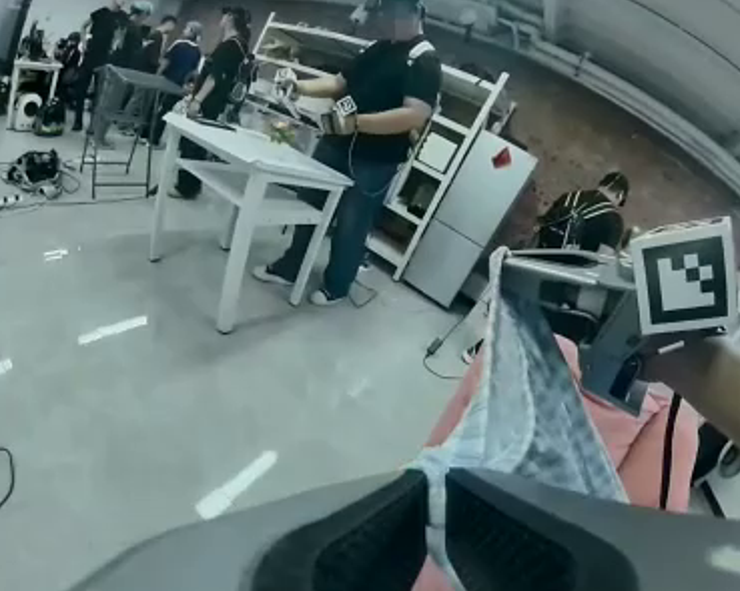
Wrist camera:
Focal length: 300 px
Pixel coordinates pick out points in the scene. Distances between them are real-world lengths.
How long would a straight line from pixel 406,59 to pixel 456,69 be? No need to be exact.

1.3 m

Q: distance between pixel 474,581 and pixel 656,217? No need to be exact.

3.3 m

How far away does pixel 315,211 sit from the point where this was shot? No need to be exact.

1.5 m

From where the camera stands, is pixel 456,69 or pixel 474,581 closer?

pixel 474,581

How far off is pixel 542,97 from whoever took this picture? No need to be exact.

2.3 m

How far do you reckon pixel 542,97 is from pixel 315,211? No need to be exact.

2.5 m

